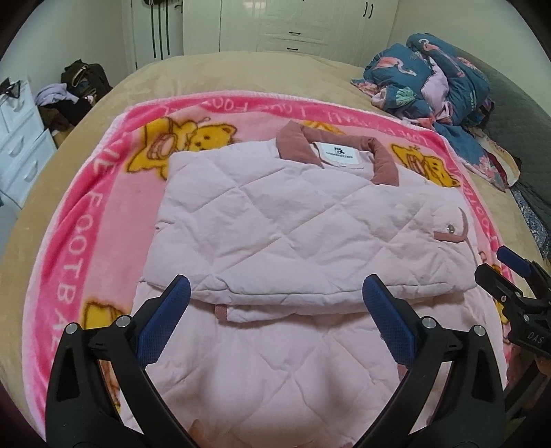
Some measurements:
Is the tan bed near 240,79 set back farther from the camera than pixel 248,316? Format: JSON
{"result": true}

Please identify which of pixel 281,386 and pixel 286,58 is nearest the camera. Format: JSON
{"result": "pixel 281,386"}

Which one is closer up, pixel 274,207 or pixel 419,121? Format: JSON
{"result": "pixel 274,207"}

